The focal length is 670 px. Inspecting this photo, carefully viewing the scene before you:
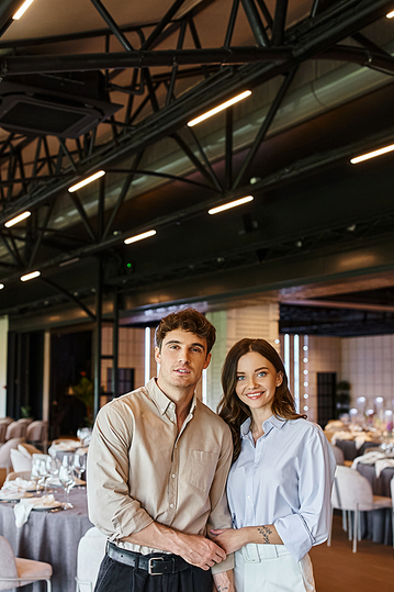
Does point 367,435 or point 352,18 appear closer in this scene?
point 352,18

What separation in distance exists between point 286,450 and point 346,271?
25.2ft

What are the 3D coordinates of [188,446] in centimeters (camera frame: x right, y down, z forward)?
(-3, 53, 232)

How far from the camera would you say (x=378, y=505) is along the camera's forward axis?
24.3ft

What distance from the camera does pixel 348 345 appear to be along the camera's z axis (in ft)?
75.1

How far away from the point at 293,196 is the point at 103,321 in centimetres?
627

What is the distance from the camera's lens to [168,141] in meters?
9.76

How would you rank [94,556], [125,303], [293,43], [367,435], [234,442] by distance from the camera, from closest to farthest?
[234,442], [94,556], [293,43], [367,435], [125,303]

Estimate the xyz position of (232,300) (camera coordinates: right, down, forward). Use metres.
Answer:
(0.64, 0.08, 12.21)

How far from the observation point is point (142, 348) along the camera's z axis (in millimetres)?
19777

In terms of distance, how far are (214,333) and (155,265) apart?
36.4ft

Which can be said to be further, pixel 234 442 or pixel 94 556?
pixel 94 556

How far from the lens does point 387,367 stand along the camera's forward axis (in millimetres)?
21514

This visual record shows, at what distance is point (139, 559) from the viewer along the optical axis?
7.19 feet

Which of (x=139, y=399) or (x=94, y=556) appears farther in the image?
(x=94, y=556)

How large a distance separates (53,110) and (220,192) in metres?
2.70

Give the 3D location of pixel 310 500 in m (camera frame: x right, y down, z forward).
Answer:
(0.41, 0.73, 2.40)

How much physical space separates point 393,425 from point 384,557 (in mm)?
4739

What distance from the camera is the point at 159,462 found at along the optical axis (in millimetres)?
2236

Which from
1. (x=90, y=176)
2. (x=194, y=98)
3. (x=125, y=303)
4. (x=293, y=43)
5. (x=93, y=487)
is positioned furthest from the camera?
(x=125, y=303)

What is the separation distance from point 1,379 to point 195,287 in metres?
9.81

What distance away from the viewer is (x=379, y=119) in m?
7.75

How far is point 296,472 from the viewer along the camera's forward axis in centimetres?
245
